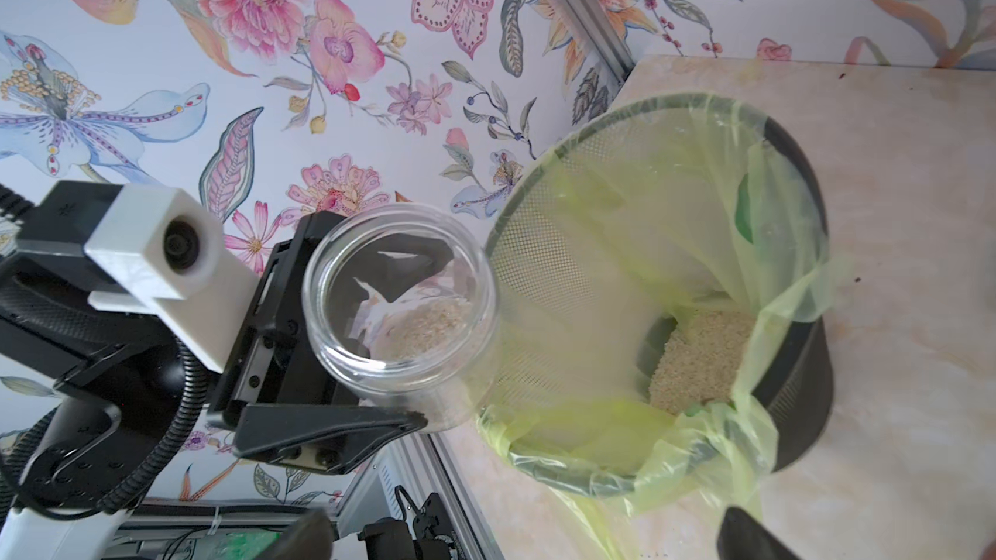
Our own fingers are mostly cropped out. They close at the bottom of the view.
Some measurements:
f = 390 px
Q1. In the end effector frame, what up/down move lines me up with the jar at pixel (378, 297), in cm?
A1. 1.1 centimetres up

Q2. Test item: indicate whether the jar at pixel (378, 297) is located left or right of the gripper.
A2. left

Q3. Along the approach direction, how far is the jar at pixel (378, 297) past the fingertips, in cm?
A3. 10.7 centimetres

